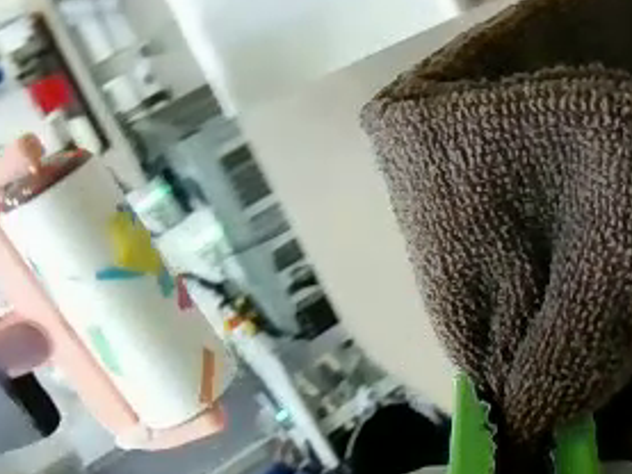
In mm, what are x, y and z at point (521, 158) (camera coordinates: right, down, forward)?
(31, -12, 123)

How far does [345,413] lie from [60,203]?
7.231 ft

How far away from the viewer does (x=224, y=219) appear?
204.9 centimetres

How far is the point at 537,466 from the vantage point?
4.87 inches

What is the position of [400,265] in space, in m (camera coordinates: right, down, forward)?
(0.059, 0.021, 0.586)

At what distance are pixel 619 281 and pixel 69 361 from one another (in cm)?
23.7

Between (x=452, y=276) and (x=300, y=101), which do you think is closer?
(x=452, y=276)

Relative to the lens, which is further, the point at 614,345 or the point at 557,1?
the point at 557,1

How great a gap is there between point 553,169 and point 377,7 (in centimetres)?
20.1

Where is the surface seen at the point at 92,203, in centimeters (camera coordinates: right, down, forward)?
(-7.7, -1.1, 27.8)

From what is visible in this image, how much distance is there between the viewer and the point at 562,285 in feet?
0.40

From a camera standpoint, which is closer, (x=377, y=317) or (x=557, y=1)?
(x=557, y=1)

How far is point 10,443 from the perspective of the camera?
0.33 m

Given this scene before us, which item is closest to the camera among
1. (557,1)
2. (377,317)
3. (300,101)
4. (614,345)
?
(614,345)

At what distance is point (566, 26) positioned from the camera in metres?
0.14

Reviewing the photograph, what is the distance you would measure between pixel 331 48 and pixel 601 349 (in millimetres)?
223

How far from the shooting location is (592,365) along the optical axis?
12.1 centimetres

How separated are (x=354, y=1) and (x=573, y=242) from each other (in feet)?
0.69

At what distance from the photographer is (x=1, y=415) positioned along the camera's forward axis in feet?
1.04

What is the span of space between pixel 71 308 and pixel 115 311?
1.6 cm

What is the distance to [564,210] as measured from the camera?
12.2 cm

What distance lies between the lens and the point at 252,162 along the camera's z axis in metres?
2.11

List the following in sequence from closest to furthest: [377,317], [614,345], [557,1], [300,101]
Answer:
[614,345] < [557,1] < [300,101] < [377,317]
